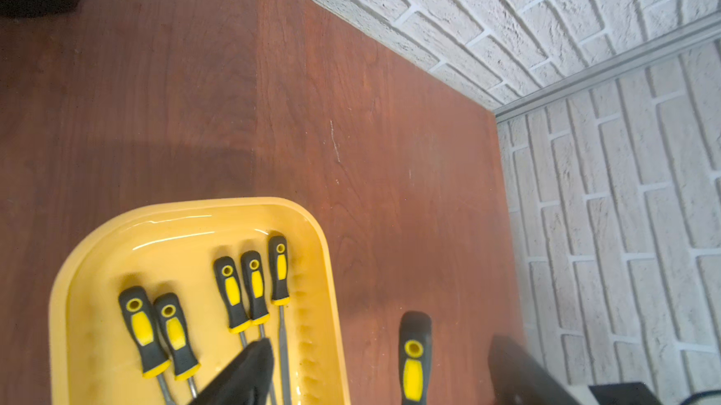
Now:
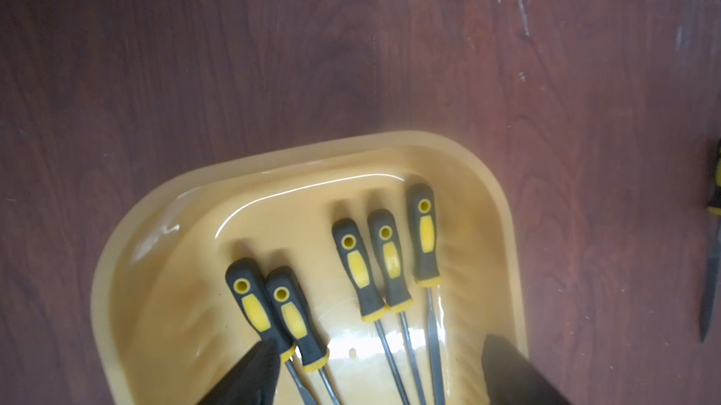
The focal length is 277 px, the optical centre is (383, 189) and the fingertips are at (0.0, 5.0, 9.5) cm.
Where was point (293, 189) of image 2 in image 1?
[187, 235]
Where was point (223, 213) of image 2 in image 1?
[126, 251]
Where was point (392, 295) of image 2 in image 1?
[254, 311]
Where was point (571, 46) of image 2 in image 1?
[361, 170]
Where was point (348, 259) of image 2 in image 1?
[225, 283]
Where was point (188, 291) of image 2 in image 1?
[83, 309]
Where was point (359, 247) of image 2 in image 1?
[234, 274]
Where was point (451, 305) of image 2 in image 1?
[296, 319]
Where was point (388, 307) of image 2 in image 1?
[251, 321]
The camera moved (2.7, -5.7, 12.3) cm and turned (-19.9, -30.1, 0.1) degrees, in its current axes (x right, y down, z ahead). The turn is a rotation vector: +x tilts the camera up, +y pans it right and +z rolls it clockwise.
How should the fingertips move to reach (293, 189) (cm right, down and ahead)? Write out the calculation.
Match in image 1: (187, 235)
Lens distortion: small
Without the rotation = (187, 235) rotated by (19.9, 30.1, -0.1) degrees = (358, 136)
Shift in x = 358 − 293 = 65 px
Pixels from centre = 358 − 383 = -25 px
Depth = (focal length × move right − pixels from centre × move ahead) / shift = (277 × 2.7 − (-25) × 12.3) / 65 = (747.9 − (-307.5)) / 65 = 1055.4 / 65 = 16.2 cm
Right of the camera = (x − centre x) × depth / focal length = (293 − 383) × 16.2 / 277 = -5.3 cm
Down from the camera = (y − centre y) × depth / focal length = (189 − 189) × 16.2 / 277 = 0.0 cm
Offset = (right, down, depth) − fingertips = (-5.3, 0.0, 16.2) − (0.0, 5.0, 9.5) = (-5.3, -5.0, 6.7) cm
Would the fingertips close on that exact spot? no
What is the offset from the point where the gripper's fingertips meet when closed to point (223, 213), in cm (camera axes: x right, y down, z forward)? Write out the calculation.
Match in image 1: (126, 251)
Lens distortion: small
Without the rotation = (126, 251) rotated by (19.9, 30.1, -0.1) degrees = (322, 149)
Shift in x = 322 − 223 = 99 px
Pixels from centre = 322 − 383 = -61 px
Depth = (focal length × move right − pixels from centre × move ahead) / shift = (277 × 2.7 − (-61) × 12.3) / 99 = (747.9 − (-750.3)) / 99 = 1498.2 / 99 = 15.1 cm
Right of the camera = (x − centre x) × depth / focal length = (223 − 383) × 15.1 / 277 = -8.7 cm
Down from the camera = (y − centre y) × depth / focal length = (213 − 189) × 15.1 / 277 = 1.3 cm
Offset = (right, down, depth) − fingertips = (-8.7, 1.3, 15.1) − (0.0, 5.0, 9.5) = (-8.7, -3.7, 5.6) cm
Would the fingertips close on that exact spot? no
